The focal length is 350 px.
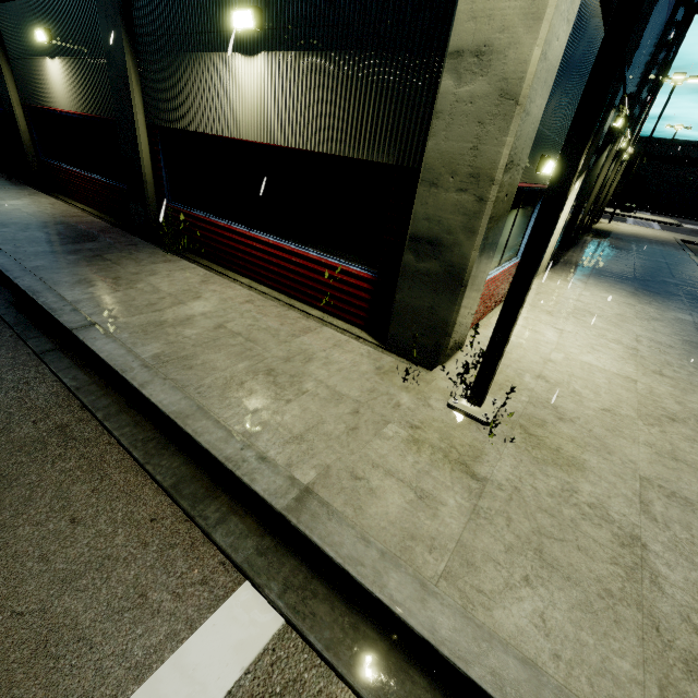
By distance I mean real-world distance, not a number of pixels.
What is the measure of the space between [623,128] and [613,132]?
220 cm

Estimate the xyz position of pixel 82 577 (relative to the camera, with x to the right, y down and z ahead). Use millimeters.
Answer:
(-1883, 1614, 2465)

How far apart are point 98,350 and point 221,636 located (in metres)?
3.58

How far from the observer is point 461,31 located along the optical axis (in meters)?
3.66

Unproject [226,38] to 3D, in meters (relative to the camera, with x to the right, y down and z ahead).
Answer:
(-2.02, -5.11, 5.75)

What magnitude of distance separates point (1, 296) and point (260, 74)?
5477mm

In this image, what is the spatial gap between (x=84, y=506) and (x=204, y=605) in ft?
4.53

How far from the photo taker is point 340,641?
228 cm

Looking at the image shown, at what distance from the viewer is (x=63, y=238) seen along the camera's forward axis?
788 centimetres

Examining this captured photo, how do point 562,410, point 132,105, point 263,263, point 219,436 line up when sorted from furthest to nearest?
point 132,105 > point 263,263 > point 562,410 > point 219,436

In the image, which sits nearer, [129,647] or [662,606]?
[129,647]

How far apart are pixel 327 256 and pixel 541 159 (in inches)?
154

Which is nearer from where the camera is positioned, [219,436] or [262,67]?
[219,436]

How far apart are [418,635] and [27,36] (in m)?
16.1

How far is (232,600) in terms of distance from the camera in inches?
97.0

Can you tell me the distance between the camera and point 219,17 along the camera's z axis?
18.6 ft

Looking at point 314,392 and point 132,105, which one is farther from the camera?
point 132,105

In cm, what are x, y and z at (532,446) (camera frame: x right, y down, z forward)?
(204, 109, 388)

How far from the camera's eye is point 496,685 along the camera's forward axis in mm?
2020

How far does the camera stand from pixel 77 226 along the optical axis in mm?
8812

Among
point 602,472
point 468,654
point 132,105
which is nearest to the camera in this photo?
point 468,654

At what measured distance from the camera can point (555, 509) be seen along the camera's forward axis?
10.4 feet

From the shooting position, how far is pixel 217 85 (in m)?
6.19
